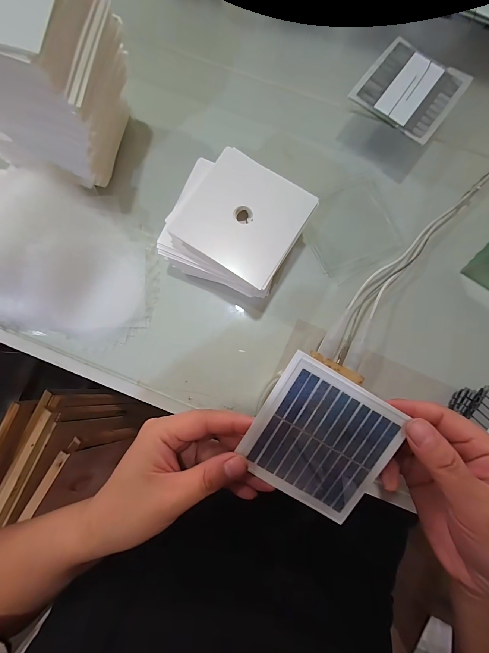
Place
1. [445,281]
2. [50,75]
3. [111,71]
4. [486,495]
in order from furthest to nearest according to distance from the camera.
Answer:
1. [445,281]
2. [111,71]
3. [50,75]
4. [486,495]

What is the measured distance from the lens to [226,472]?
0.193 m

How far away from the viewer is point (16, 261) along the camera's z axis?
0.840 feet

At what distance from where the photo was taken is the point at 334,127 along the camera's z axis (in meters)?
0.328

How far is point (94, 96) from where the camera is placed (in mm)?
224

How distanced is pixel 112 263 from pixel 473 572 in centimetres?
37.4

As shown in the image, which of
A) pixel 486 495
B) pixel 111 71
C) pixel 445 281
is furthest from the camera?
pixel 445 281

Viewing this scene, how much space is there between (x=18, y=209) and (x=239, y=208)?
0.201 meters

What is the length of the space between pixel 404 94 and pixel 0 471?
0.866 m

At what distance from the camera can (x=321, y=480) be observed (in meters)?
0.201

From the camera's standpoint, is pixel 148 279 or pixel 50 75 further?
pixel 148 279

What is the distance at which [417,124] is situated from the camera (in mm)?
277

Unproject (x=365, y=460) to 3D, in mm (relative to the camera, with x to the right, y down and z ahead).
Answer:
(86, 95, 197)

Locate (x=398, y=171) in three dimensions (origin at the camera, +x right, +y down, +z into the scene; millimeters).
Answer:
(181, -181, 326)

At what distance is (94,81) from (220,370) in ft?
0.877

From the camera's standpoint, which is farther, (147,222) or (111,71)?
(147,222)

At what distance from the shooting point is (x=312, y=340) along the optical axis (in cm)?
29.7

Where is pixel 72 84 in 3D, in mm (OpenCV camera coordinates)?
(-124, -174, 200)

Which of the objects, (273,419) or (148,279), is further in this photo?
(148,279)

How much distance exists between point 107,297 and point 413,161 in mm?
381

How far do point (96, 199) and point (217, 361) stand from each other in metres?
0.210

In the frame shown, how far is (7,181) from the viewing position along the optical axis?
0.844ft

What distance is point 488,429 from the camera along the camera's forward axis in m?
0.259
